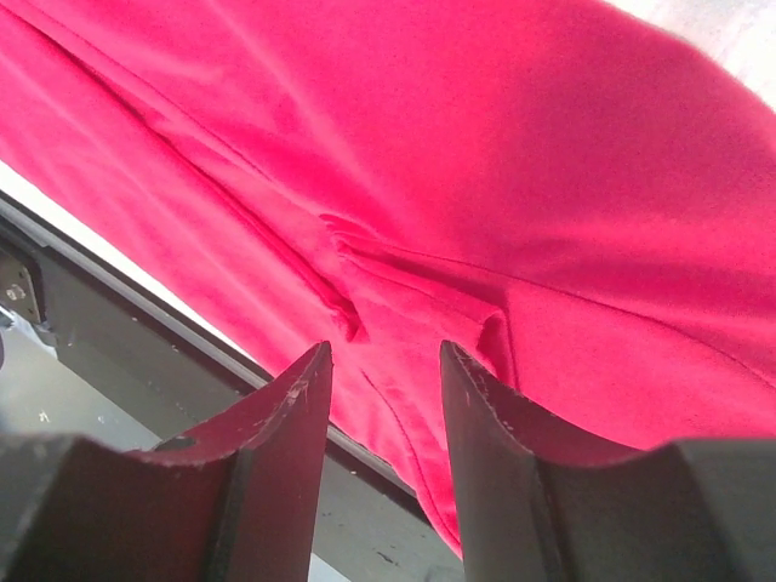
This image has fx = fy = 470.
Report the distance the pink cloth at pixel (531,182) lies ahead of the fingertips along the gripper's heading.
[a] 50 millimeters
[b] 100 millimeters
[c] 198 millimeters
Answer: a
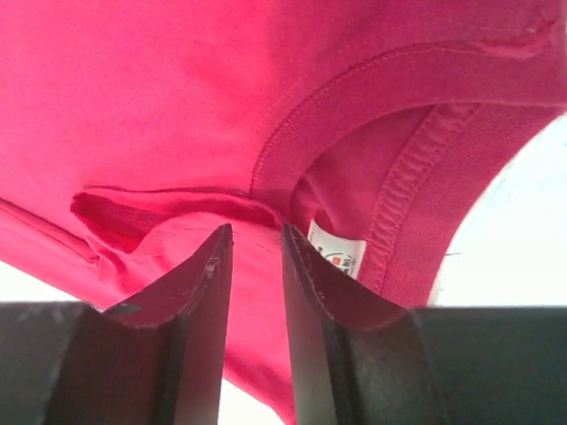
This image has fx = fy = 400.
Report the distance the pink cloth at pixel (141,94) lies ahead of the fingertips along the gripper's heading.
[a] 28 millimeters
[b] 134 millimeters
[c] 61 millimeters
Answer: c
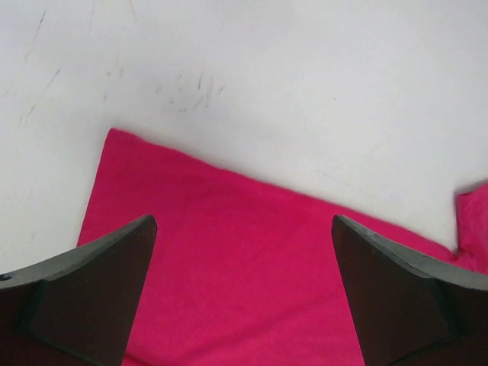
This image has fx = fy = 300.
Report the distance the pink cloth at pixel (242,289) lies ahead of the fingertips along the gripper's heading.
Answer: 26 millimeters
